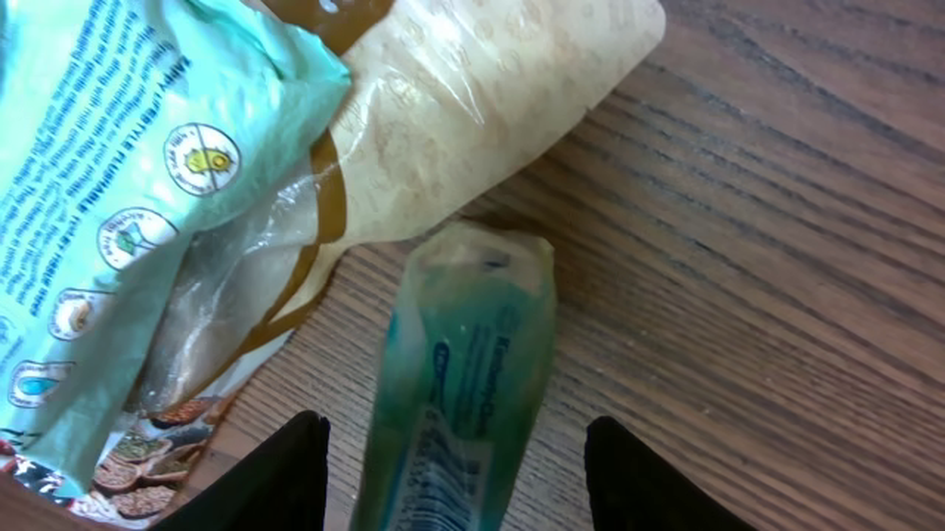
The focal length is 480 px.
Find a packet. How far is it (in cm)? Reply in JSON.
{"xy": [470, 332], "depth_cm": 7.4}
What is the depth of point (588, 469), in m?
0.094
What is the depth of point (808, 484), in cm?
11.8
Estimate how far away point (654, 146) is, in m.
0.113
